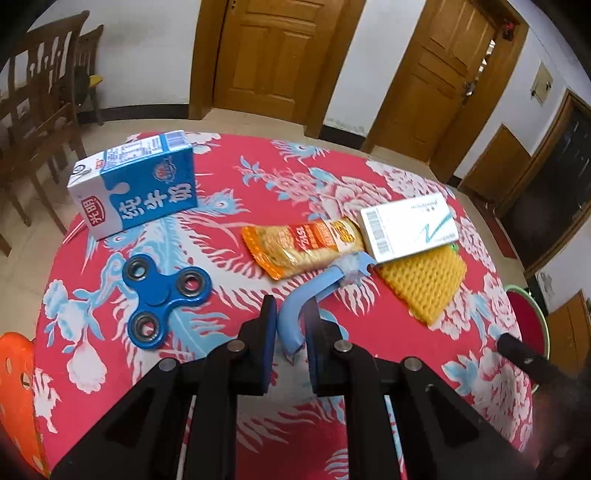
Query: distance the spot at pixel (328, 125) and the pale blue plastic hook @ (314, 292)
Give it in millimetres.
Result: Approx. 1641mm.
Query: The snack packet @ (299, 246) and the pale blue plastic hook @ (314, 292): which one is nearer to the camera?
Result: The pale blue plastic hook.
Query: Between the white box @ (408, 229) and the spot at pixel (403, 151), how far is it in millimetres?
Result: Approx. 2131mm.
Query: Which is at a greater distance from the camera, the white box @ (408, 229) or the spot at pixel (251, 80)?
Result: The spot at pixel (251, 80).
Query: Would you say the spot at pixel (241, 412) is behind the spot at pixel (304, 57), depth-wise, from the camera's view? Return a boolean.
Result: False
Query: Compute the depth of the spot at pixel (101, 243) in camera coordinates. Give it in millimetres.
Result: Approx. 147mm.
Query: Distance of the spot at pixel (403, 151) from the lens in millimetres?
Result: Approx. 1857mm.
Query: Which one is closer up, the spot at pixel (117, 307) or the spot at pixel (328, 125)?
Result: The spot at pixel (117, 307).
